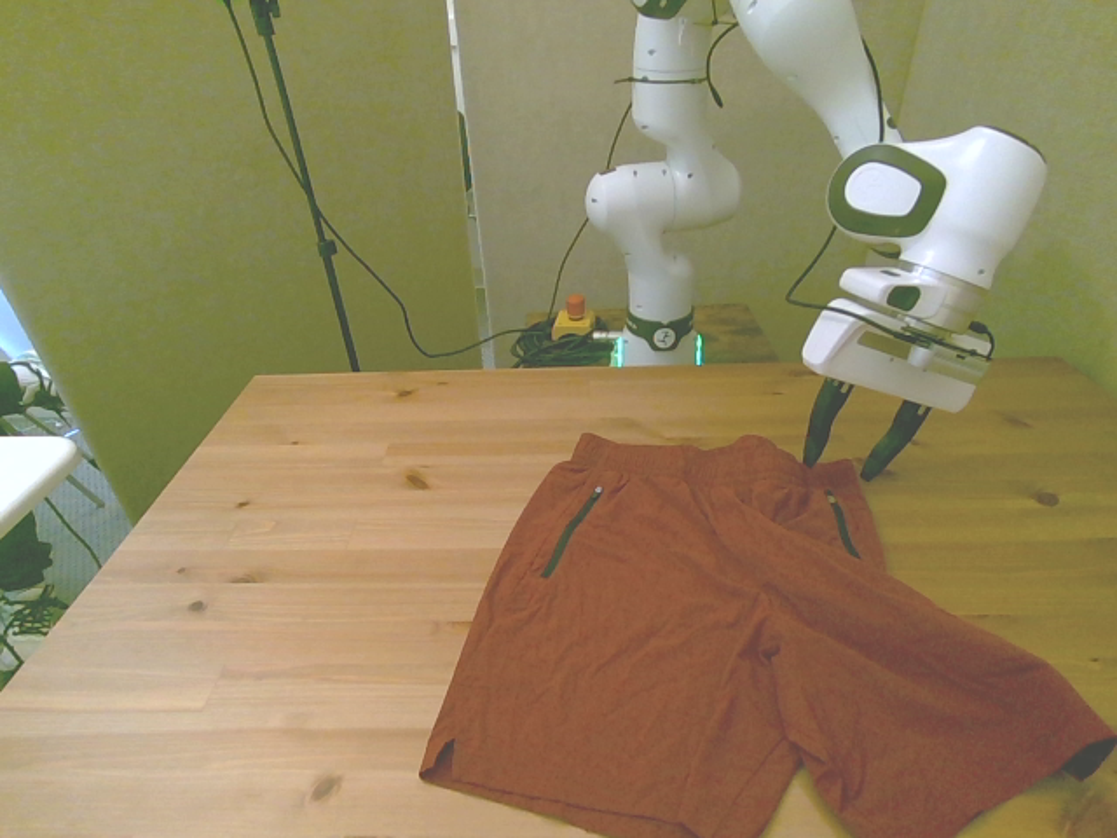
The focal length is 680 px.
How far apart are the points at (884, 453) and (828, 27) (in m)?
0.45
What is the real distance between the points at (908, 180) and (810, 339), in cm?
16.5
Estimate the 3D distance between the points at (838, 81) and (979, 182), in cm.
22.8
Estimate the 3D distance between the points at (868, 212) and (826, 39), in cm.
20.4
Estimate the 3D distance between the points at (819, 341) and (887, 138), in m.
0.28
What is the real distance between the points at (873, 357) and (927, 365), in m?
0.07
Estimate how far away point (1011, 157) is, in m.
0.59
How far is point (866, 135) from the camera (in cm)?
76.2
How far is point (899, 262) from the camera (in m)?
0.66
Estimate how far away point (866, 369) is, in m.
0.67
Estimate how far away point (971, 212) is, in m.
0.61
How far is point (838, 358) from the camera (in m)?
0.66
